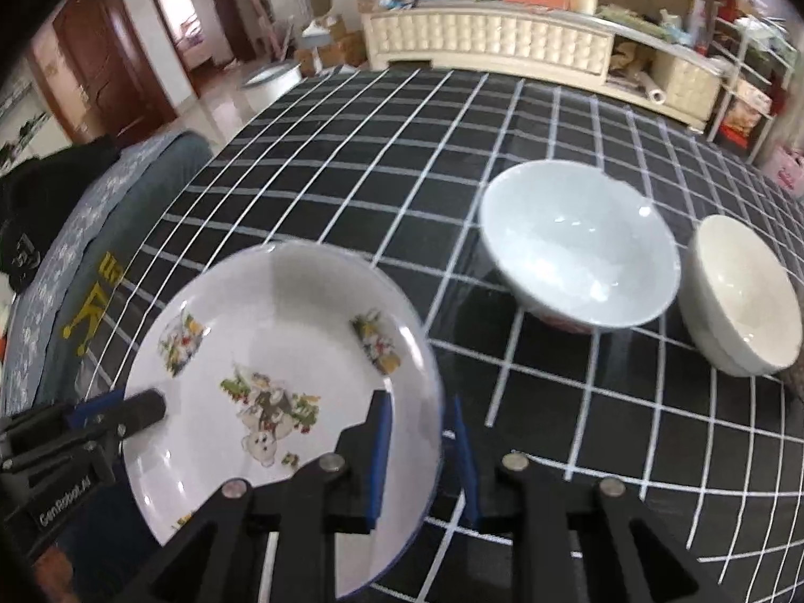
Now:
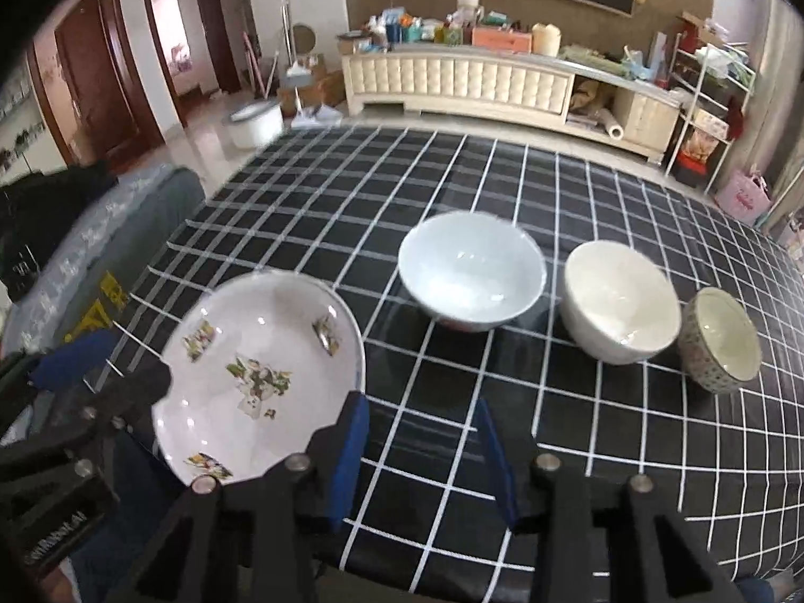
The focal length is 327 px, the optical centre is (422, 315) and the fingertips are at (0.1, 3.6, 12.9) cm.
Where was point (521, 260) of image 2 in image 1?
[641, 234]
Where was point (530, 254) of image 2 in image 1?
[654, 228]
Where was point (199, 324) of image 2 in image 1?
[181, 319]
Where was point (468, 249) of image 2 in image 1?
[569, 212]
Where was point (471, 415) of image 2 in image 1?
[576, 449]
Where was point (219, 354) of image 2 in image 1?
[210, 365]
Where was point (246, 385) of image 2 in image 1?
[252, 414]
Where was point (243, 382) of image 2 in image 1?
[247, 408]
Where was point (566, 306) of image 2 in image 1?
[695, 301]
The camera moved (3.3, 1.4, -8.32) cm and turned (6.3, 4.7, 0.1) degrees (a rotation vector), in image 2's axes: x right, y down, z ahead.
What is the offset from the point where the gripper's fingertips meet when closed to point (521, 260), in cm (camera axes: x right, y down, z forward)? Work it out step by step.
In image 1: (641, 234)
Lens distortion: too large to triangulate
Depth by eye ~ 25.3 cm
Right of the camera ~ 8.0 cm
Down from the camera ~ -4.5 cm
From the fingertips = (right, down, depth) - fingertips = (8.0, -4.5, 25.3) - (0.1, 3.6, 12.9) = (7.9, -8.1, 12.4) cm
If I closed now, would that point be between the fingertips? no
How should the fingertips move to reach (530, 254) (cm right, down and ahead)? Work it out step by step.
In image 1: (654, 228)
Lens distortion: too large to triangulate
Depth by eye ~ 24.6 cm
Right of the camera ~ 8.6 cm
Down from the camera ~ -4.8 cm
From the fingertips = (right, down, depth) - fingertips = (8.6, -4.8, 24.6) - (0.1, 3.6, 12.9) = (8.5, -8.4, 11.7) cm
If I closed now, would that point be between the fingertips? no
